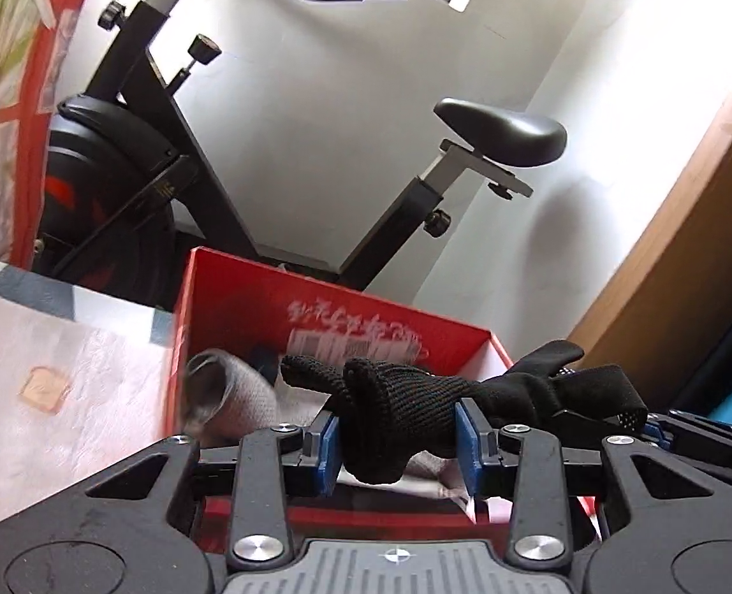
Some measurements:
what depth is the surface at <366, 315> at -> 43.4 cm.
Distance of the surface at <428, 85> from camera < 45 cm? (Y/N) -> N.
Find the depth of the surface at <553, 300>. -> 82.6 cm.
The surface at <124, 508> closer than the surface at <442, 47>? (Y/N) -> Y.
what is distance between the surface at <366, 315> and the surface at <442, 47> -> 81.6 cm.
Depth of the surface at <254, 98> from the viewer? -> 98.2 cm.
What's the camera's distance to the surface at <9, 143>? -> 44.7 cm.
What's the spatial distance between the surface at <124, 508> and the surface at <9, 143>? -> 60.2 cm.
